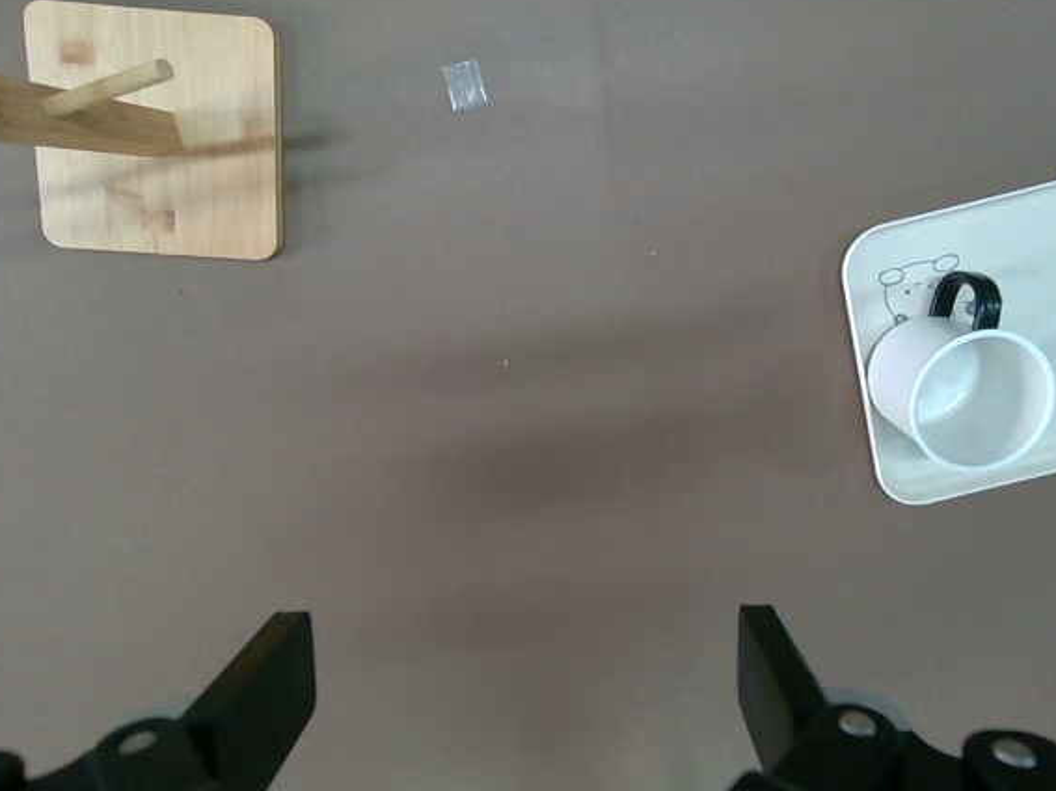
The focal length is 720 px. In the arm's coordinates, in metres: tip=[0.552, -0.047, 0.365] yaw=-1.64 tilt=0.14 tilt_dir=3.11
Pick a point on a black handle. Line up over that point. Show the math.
Black handle: at (986, 289)
Spot straight below the gripper: (558, 323)
Gap right in the image ≈ 0.275 m
Gap up in the image ≈ 0.027 m
Image right, in the arm's axes = (cos(yaw), sin(yaw)) = (cos(-1.64), sin(-1.64)) = (-0.069, -0.998)
Image up, in the arm's axes = (-sin(yaw), cos(yaw)) = (0.998, -0.069)
Move = gap right × image right + gap up × image up = 0.275 × (-0.069, -0.998) + 0.027 × (0.998, -0.069) = (0.008, -0.276) m
Target = tip + move = (0.552, -0.047) + (0.008, -0.276) = (0.560, -0.323) m
Length of the move = √(0.008² + (-0.276)²) = 0.276 m
Lined up to begin with (within 0.02 m)? 0.276 ≥ 0.02, so no
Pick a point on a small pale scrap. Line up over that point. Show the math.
Small pale scrap: at (464, 82)
Spot straight below the gripper: (558, 323)
Gap right in the image ≈ -0.058 m
Gap up in the image ≈ 0.167 m
Image right, in the arm's axes = (cos(yaw), sin(yaw)) = (cos(-1.64), sin(-1.64)) = (-0.069, -0.998)
Image up, in the arm's axes = (-sin(yaw), cos(yaw)) = (0.998, -0.069)
Move = gap right × image right + gap up × image up = -0.058 × (-0.069, -0.998) + 0.167 × (0.998, -0.069) = (0.171, 0.046) m
Target = tip + move = (0.552, -0.047) + (0.171, 0.046) = (0.723, -0.001) m
Length of the move = √(0.171² + 0.046²) = 0.177 m
Lined up to begin with (within 0.02 m)? 0.177 ≥ 0.02, so no
